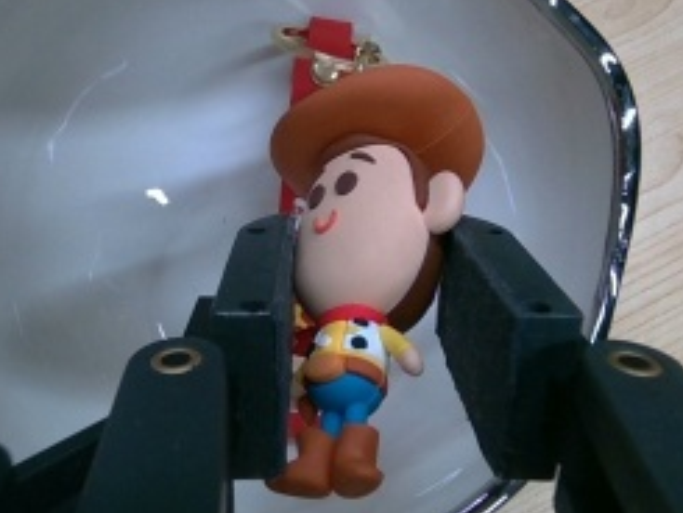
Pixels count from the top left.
**What's the camera's distance to pixel (x=260, y=377)?
(1) 4.8 centimeters
(2) 3.0 centimeters
(3) 1.9 centimeters
(4) 7.6 centimeters**
(4) 7.6 centimeters

**What's the camera's distance to pixel (x=168, y=422)?
(1) 17.0 centimeters
(2) 10.0 centimeters
(3) 5.9 centimeters**
(3) 5.9 centimeters

**What's the camera's distance to pixel (x=335, y=388)?
(1) 5.8 centimeters
(2) 8.6 centimeters
(3) 12.8 centimeters**
(2) 8.6 centimeters

**What's the camera's distance to pixel (x=531, y=352)?
(1) 1.8 centimeters
(2) 7.6 centimeters
(3) 3.7 centimeters**
(2) 7.6 centimeters

